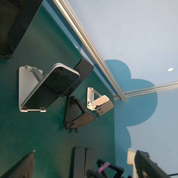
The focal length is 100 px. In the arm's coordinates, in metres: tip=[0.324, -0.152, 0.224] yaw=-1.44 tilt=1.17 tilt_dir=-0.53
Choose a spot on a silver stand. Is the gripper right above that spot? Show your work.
Silver stand: pixel (27, 86)
Where the gripper would land: (0, 146)
Error right in the image ≈ 0.024 m
Error up in the image ≈ 0.133 m
Image right, in the arm's axes = (cos(yaw), sin(yaw)) = (cos(-1.44), sin(-1.44)) = (0.130, -0.991)
Image up, in the arm's axes = (-sin(yaw), cos(yaw)) = (0.991, 0.130)
Move = error right × image right + error up × image up = 0.024 × (0.130, -0.991) + 0.133 × (0.991, 0.130) = (0.135, -0.006) m
Target = tip + move = (0.324, -0.152) + (0.135, -0.006) = (0.459, -0.158) m
Length of the move = √(0.135² + (-0.006)²) = 0.135 m
Lined up (within 0.02 m)? 0.135 ≥ 0.02, so no
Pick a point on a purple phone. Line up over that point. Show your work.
Purple phone: pixel (104, 167)
Where the gripper would land: (0, 146)
Error right in the image ≈ 0.198 m
Error up in the image ≈ -0.055 m
Image right, in the arm's axes = (cos(yaw), sin(yaw)) = (cos(-1.44), sin(-1.44)) = (0.130, -0.991)
Image up, in the arm's axes = (-sin(yaw), cos(yaw)) = (0.991, 0.130)
Move = error right × image right + error up × image up = 0.198 × (0.130, -0.991) + (-0.055) × (0.991, 0.130) = (-0.029, -0.203) m
Target = tip + move = (0.324, -0.152) + (-0.029, -0.203) = (0.295, -0.355) m
Length of the move = √((-0.029)² + (-0.203)²) = 0.205 m
Lined up before moving (within 0.02 m)? 0.205 ≥ 0.02, so no
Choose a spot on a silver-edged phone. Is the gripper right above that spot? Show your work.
Silver-edged phone: pixel (52, 87)
Where the gripper would land: (0, 146)
Error right in the image ≈ 0.036 m
Error up in the image ≈ 0.109 m
Image right, in the arm's axes = (cos(yaw), sin(yaw)) = (cos(-1.44), sin(-1.44)) = (0.130, -0.991)
Image up, in the arm's axes = (-sin(yaw), cos(yaw)) = (0.991, 0.130)
Move = error right × image right + error up × image up = 0.036 × (0.130, -0.991) + 0.109 × (0.991, 0.130) = (0.113, -0.022) m
Target = tip + move = (0.324, -0.152) + (0.113, -0.022) = (0.437, -0.174) m
Length of the move = √(0.113² + (-0.022)²) = 0.115 m
Lined up (within 0.02 m)? 0.115 ≥ 0.02, so no
